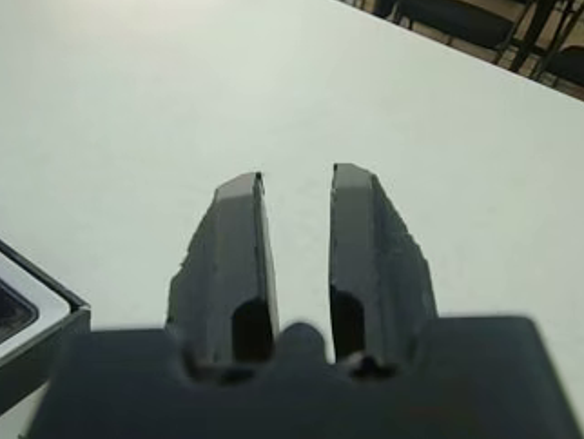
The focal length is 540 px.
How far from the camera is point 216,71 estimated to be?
15.59 inches

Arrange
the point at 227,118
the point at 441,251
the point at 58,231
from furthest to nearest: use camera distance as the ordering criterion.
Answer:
the point at 227,118
the point at 441,251
the point at 58,231

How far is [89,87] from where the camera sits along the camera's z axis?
13.18 inches

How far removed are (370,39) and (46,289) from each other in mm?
459

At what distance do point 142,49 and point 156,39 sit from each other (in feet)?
0.092

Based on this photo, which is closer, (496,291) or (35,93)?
(496,291)

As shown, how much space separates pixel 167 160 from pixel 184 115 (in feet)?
0.184

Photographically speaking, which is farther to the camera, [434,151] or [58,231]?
[434,151]

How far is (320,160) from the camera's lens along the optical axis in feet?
1.066

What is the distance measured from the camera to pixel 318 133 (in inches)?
13.88

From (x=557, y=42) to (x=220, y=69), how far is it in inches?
87.98

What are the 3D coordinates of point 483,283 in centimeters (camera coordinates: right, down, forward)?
(9.5, 3.2, 26.4)

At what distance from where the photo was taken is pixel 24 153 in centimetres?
26.7

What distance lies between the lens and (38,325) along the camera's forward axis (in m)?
0.165

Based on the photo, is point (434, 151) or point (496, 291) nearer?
point (496, 291)

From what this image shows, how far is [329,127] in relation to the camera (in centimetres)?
36.4

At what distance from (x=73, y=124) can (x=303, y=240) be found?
0.144 metres

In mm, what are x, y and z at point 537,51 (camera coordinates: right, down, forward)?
(1056, -721, 2253)

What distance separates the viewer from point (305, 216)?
0.276m

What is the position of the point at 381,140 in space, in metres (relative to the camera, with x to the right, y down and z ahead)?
(0.062, -0.054, 0.366)

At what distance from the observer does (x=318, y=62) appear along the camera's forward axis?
45.9 cm

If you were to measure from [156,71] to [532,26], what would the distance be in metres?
2.207

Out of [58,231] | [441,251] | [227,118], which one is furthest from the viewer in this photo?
[227,118]
